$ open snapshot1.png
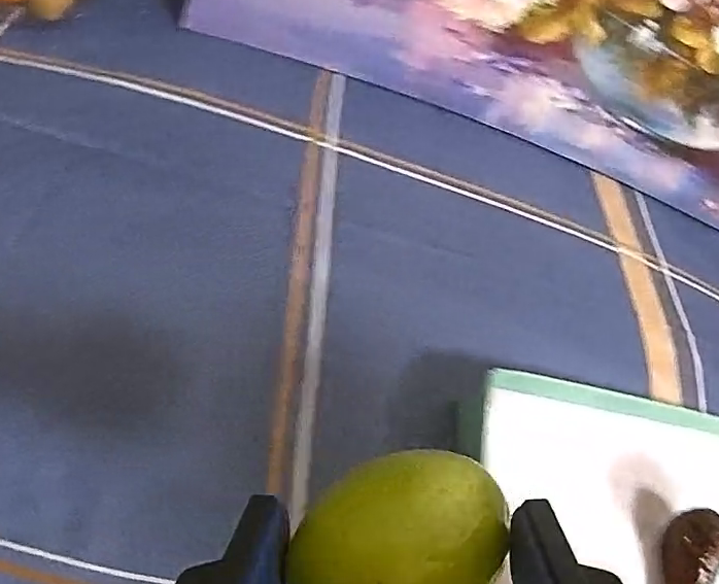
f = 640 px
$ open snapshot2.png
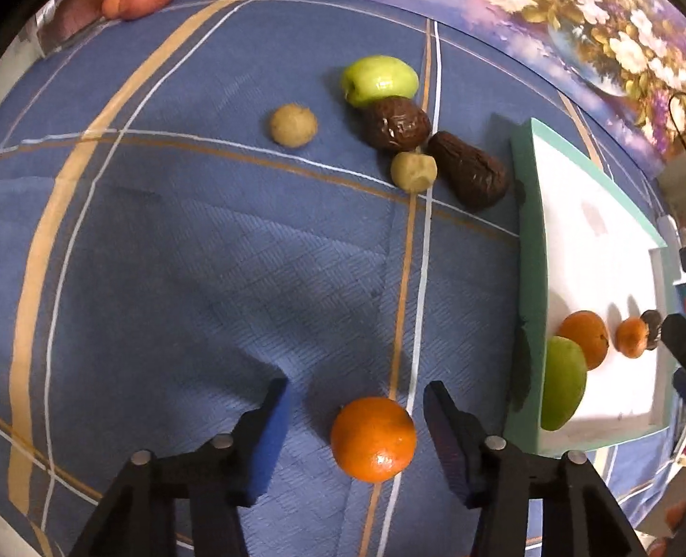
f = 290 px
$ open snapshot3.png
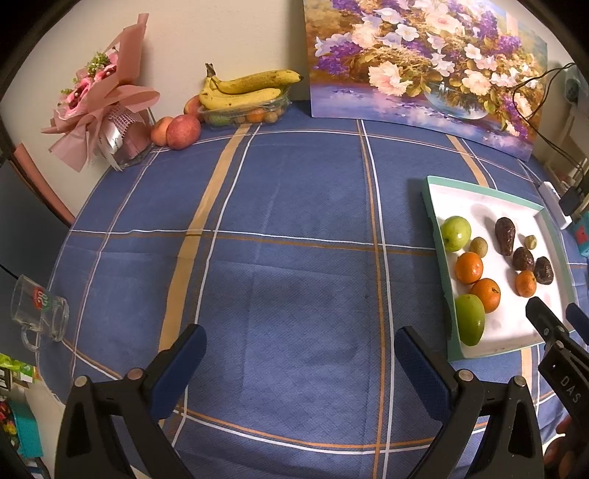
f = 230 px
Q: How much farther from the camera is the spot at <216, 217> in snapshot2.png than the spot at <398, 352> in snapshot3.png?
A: 33 millimetres
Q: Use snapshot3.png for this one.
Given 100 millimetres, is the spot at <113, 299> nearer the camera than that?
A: No
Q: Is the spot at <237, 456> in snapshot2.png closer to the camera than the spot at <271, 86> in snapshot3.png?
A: Yes
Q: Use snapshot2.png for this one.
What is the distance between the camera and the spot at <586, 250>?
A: Roughly 177 millimetres
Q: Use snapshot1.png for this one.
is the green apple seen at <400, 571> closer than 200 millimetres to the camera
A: Yes
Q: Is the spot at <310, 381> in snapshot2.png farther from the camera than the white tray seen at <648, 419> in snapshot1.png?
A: No
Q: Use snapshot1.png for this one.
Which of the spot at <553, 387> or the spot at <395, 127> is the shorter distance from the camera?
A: The spot at <553, 387>
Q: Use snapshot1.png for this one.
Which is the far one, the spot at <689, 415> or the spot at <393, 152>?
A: The spot at <393, 152>
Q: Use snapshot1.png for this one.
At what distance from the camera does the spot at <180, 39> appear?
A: Roughly 337 millimetres
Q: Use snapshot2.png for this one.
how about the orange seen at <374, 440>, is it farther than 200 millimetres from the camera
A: No
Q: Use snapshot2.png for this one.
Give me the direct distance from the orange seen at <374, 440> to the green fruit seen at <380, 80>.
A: Roughly 181 millimetres
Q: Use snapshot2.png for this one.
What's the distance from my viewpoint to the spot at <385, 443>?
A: Roughly 92 millimetres
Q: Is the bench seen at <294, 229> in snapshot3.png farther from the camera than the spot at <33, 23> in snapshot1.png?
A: No
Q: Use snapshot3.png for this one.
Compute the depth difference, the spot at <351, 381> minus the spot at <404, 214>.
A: Roughly -80 millimetres
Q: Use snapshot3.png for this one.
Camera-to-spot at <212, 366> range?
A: Roughly 194 millimetres
